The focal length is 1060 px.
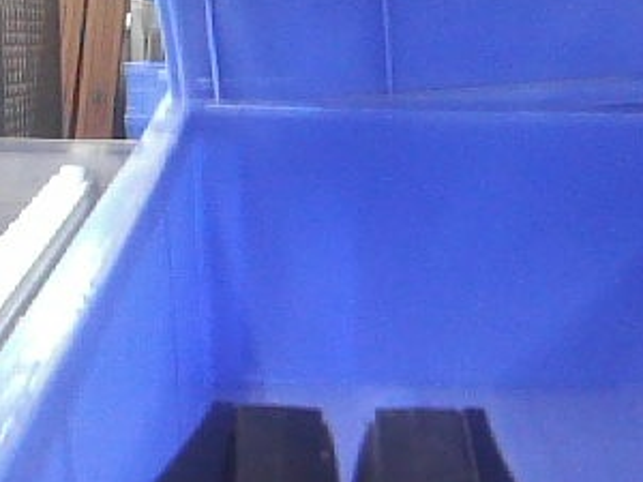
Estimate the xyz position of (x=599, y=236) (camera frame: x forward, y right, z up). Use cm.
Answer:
(60.0, 15.6, 0.3)

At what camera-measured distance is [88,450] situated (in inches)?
12.03

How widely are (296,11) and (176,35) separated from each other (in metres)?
0.068

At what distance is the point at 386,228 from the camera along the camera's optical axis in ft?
1.968

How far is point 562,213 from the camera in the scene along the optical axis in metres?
0.597

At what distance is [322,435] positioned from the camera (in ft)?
0.365

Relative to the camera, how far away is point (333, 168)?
1.940 feet

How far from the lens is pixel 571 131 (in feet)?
1.921

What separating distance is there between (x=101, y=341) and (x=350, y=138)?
0.956ft

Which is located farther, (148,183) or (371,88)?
(371,88)

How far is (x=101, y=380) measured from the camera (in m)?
0.322

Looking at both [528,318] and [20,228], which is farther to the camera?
[20,228]

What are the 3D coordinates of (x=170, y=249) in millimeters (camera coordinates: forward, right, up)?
(469, -67, -4)

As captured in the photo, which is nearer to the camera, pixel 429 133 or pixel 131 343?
pixel 131 343

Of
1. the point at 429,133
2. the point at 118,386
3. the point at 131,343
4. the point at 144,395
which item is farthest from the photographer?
the point at 429,133

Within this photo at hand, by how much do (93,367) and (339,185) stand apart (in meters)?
0.301

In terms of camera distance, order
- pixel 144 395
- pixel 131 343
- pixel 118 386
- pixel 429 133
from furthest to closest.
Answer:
1. pixel 429 133
2. pixel 144 395
3. pixel 131 343
4. pixel 118 386

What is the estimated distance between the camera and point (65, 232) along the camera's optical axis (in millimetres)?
922

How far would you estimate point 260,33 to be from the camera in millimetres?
584

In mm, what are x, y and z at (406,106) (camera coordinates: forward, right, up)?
(593, 47, 76)

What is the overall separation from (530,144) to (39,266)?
42.9cm

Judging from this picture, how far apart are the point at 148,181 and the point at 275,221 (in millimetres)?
175
